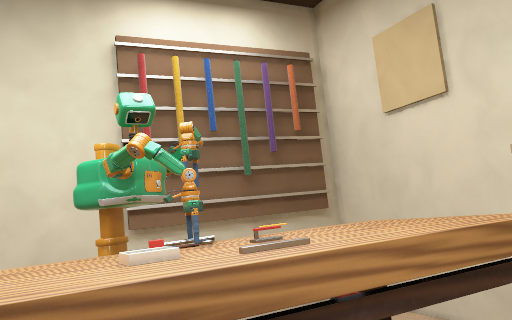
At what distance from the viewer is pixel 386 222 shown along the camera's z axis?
1804 mm

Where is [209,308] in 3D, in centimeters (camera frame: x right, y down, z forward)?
(-8.6, 27.4, 80.8)

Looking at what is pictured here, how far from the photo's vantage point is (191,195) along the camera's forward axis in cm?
153.7

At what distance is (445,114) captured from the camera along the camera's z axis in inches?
118.19

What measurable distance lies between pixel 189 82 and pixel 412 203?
1.958m

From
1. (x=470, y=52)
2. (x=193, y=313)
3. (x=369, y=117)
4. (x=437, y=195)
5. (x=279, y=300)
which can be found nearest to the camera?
(x=193, y=313)

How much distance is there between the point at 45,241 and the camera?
2.927 metres

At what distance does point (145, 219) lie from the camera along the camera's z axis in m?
3.170

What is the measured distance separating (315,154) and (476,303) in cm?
172.4

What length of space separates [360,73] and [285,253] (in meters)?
3.035

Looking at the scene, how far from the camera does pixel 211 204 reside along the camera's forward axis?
3.419 meters

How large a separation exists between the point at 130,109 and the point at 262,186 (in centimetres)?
197.6

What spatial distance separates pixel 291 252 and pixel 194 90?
2695 millimetres

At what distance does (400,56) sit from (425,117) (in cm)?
51.2

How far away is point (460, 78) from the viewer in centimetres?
288.9

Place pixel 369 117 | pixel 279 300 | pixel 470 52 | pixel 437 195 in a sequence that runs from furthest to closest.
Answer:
1. pixel 369 117
2. pixel 437 195
3. pixel 470 52
4. pixel 279 300

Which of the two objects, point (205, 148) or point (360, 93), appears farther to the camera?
point (360, 93)

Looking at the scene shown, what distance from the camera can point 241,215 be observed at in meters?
3.522

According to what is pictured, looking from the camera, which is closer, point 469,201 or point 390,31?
point 469,201

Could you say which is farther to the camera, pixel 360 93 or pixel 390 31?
pixel 360 93

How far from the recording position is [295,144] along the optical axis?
3865 mm

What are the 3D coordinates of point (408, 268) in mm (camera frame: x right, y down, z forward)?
(363, 258, 1044)

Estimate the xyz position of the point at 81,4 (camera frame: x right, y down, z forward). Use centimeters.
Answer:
(-130.5, -116.3, 327.9)
